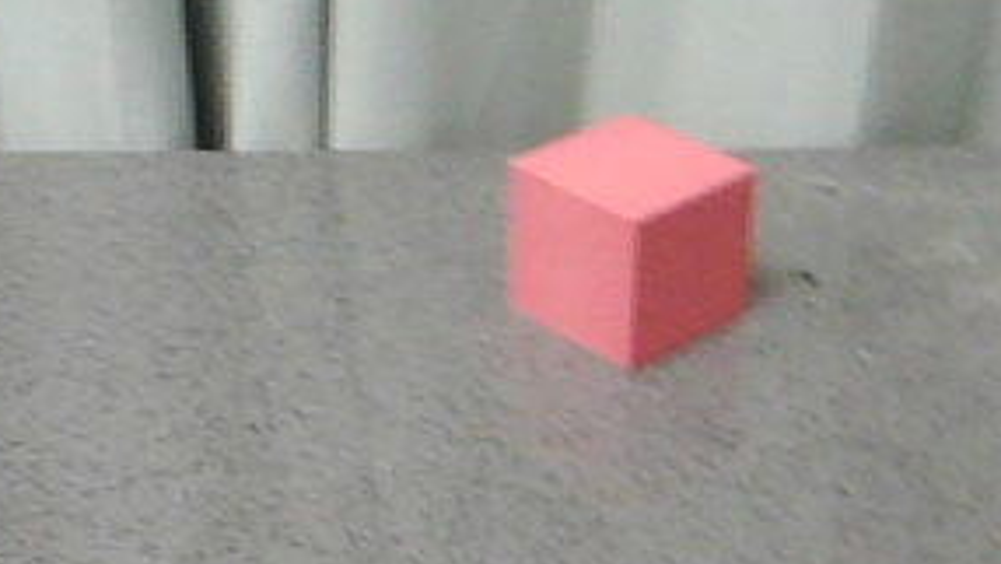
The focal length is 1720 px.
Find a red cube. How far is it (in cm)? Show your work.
Location: (631, 215)
Endpoints: (509, 243), (750, 243)
Size in pixels = 750 - 509 = 241 px
Actual size ≈ 8.5 cm
Depth = focal length × actual size / size in pixels = 1720 × 8.5 / 241 = 60.7 cm
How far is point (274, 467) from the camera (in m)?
0.554
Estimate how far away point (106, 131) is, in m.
0.762
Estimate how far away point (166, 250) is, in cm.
67.8
